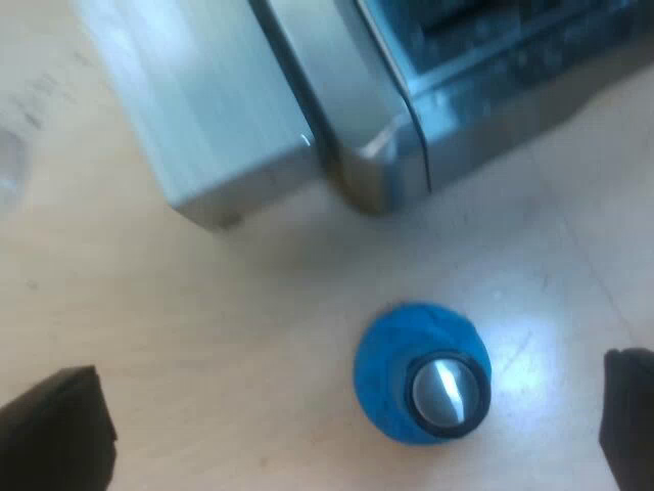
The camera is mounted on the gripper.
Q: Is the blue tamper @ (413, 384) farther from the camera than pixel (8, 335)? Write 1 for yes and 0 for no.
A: 0
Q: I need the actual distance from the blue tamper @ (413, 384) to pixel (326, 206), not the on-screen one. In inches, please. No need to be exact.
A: 4 inches
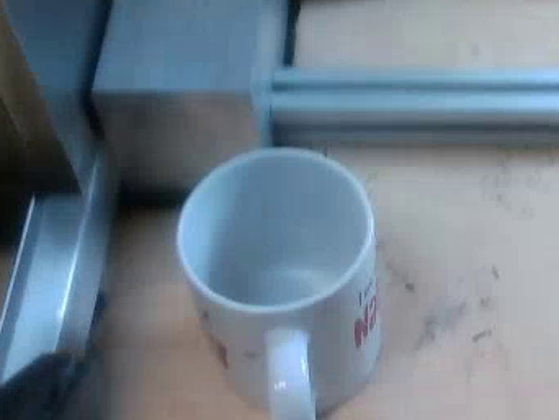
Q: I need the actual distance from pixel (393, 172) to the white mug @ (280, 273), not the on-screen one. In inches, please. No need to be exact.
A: 4 inches
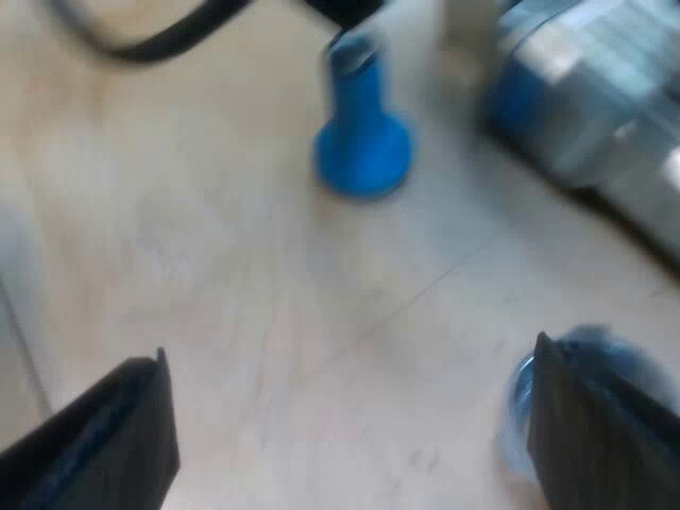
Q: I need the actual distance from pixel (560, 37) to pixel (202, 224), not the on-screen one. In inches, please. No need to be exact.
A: 7 inches
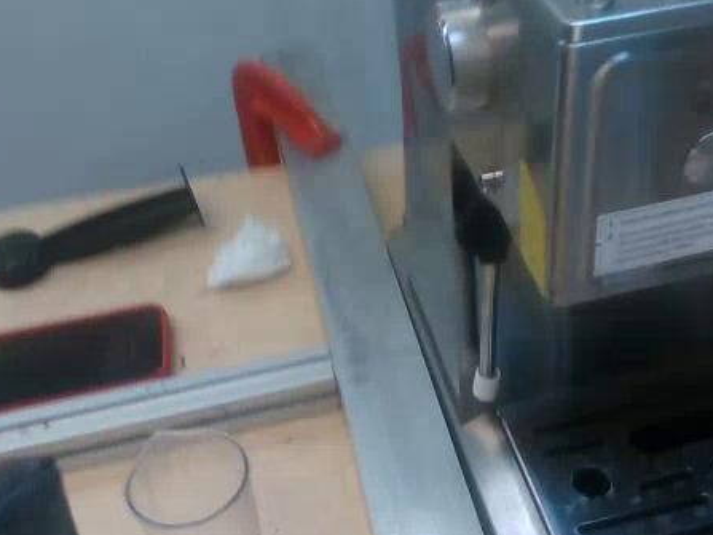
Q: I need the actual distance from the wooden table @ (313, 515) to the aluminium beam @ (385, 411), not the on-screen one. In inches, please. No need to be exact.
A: 3 inches
